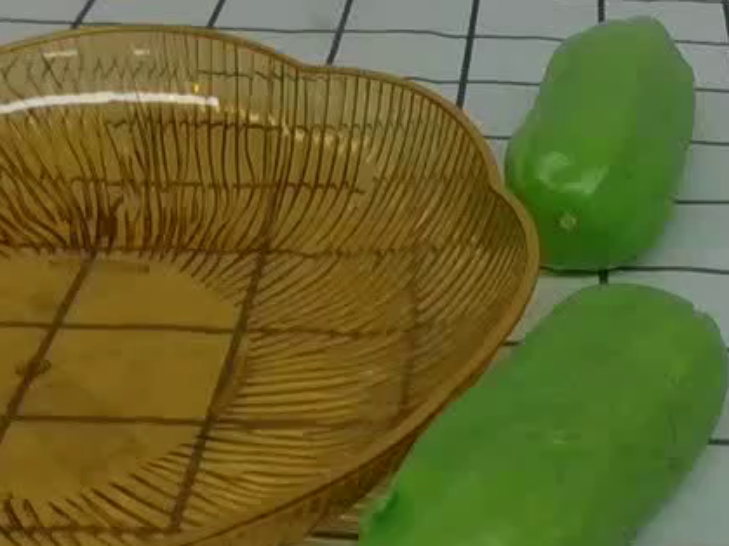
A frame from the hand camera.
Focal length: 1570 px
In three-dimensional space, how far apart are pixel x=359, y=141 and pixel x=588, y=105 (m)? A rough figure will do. 0.07
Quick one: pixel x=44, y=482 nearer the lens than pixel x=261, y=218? yes
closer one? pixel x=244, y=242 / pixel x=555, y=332 pixel x=555, y=332
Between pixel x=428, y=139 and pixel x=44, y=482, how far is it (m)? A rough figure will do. 0.14
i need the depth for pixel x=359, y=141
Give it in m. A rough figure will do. 0.46
